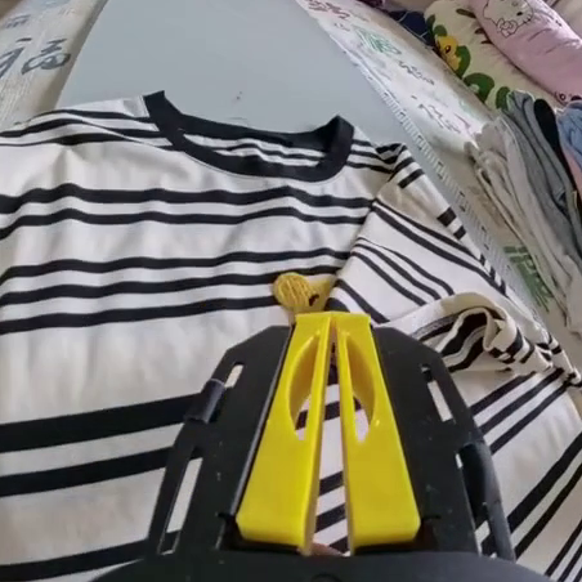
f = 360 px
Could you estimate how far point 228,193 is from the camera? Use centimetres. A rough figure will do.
29cm
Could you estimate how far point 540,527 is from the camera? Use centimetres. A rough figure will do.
21cm
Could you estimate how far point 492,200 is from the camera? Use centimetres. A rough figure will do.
56cm
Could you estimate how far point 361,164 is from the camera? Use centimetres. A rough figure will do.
40cm
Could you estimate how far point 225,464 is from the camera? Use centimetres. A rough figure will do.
7cm
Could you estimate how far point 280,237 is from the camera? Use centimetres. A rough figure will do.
29cm
